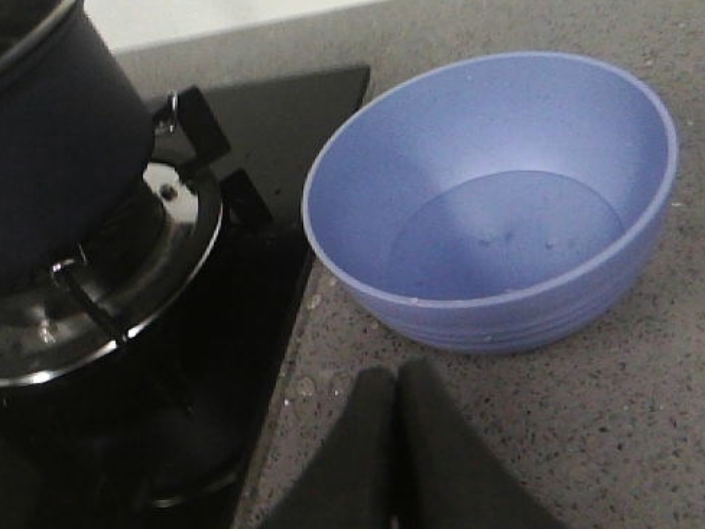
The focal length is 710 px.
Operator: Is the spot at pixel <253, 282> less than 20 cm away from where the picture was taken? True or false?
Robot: false
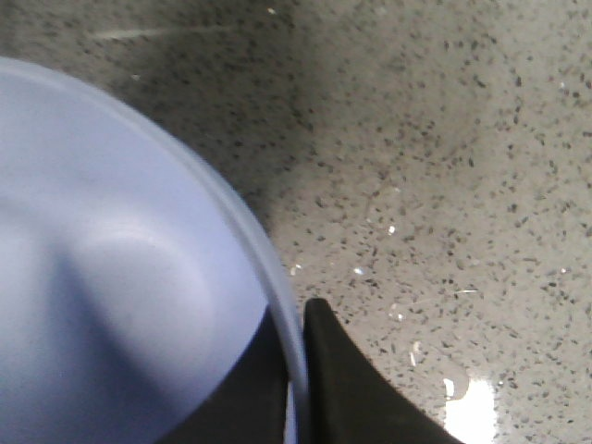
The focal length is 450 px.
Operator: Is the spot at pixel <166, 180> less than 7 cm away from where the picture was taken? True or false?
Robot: false
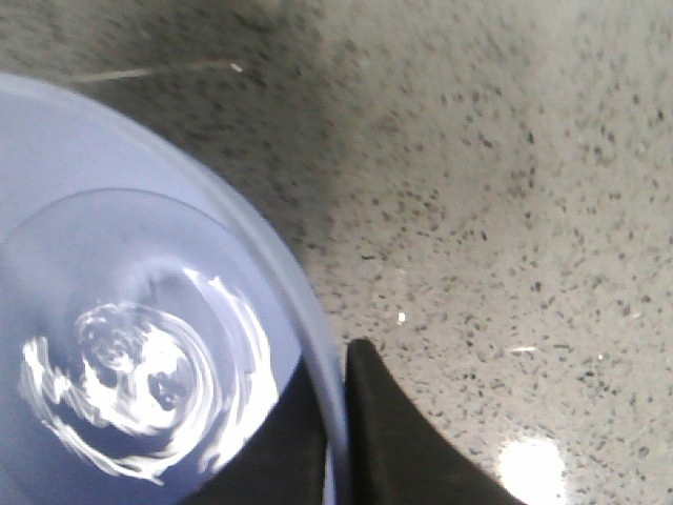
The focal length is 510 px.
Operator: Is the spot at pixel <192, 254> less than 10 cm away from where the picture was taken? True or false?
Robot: false
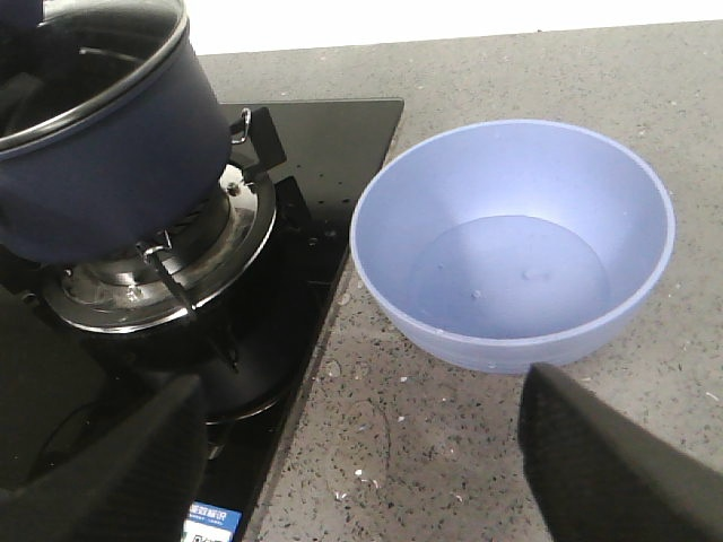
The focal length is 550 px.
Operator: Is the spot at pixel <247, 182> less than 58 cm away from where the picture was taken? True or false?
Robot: true
